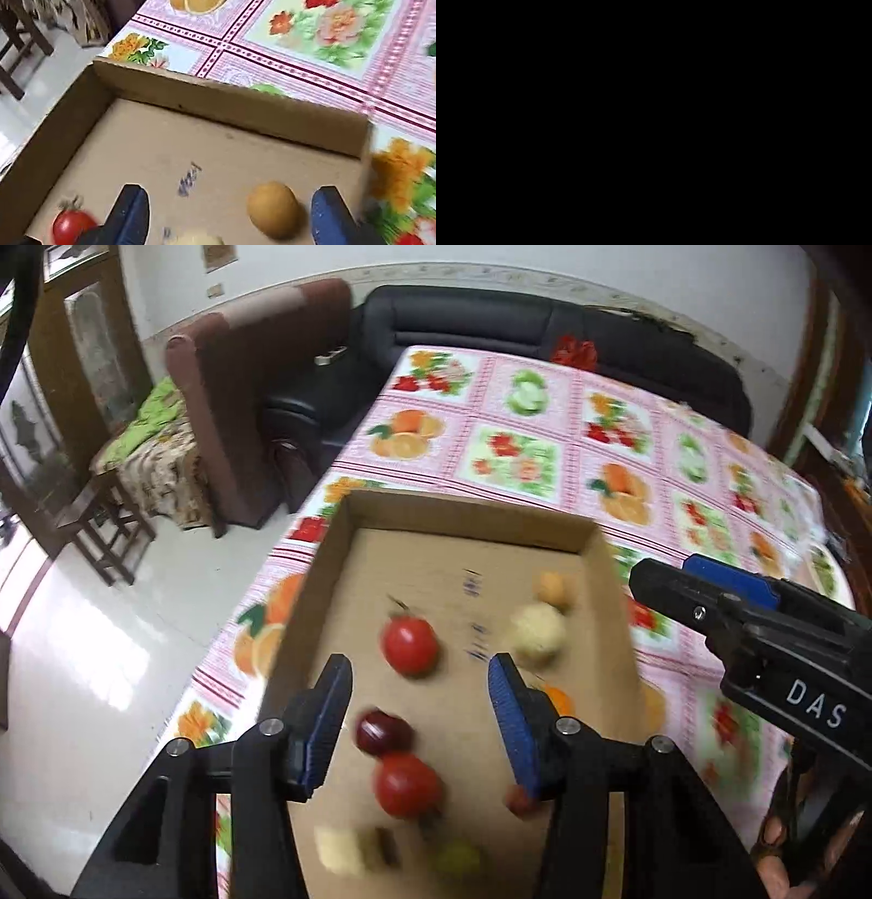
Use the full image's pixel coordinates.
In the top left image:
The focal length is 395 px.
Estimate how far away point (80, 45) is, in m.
1.786
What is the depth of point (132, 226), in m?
0.097
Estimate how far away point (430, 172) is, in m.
0.197
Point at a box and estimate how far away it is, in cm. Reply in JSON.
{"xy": [237, 102], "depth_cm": 22.7}
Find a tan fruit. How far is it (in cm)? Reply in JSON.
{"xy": [274, 210], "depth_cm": 19.0}
